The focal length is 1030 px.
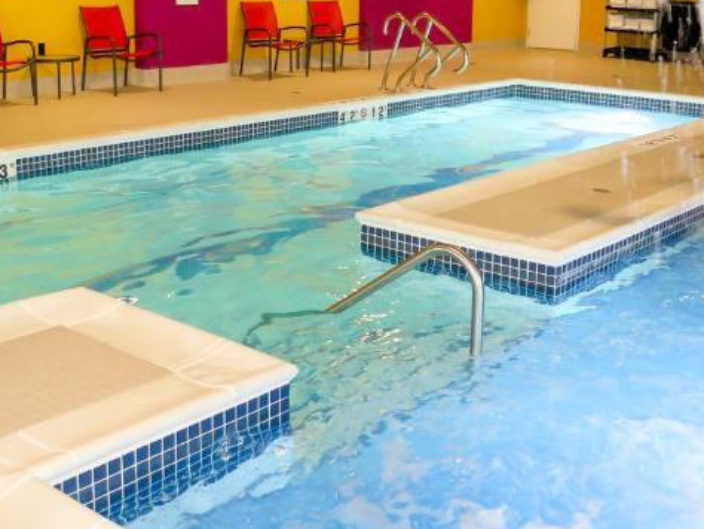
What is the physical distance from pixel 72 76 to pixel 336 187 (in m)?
4.05

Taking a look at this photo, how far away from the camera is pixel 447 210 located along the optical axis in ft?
19.4

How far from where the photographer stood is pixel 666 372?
4466 millimetres

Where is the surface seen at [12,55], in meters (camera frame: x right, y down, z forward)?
(-3.29, -2.03, 9.97)

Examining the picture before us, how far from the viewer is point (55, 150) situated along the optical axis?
7558 mm

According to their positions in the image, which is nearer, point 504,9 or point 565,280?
point 565,280

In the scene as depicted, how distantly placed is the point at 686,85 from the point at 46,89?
7.32 metres

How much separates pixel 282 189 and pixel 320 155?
120 centimetres

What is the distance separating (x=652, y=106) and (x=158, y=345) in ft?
28.4

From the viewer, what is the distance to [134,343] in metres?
3.71

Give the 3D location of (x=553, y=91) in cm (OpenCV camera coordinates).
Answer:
(235, -202, 1190)

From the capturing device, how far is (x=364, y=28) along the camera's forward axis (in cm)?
1351

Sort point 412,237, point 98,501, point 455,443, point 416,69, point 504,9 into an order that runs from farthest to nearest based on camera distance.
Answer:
1. point 504,9
2. point 416,69
3. point 412,237
4. point 455,443
5. point 98,501

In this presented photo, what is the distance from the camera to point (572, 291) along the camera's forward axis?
17.4 ft

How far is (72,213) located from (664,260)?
3688mm

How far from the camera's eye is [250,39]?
11.7 metres

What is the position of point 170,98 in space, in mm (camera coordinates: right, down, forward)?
(-1780, -1627, 10054)

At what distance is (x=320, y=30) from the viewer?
41.5ft

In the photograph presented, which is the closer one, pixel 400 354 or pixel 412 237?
pixel 400 354

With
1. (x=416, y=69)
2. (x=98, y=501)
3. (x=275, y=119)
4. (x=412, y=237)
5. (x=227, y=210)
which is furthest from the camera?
(x=416, y=69)

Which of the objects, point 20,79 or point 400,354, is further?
point 20,79

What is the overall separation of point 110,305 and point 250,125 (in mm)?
5104

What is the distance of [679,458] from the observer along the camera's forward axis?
3.73m
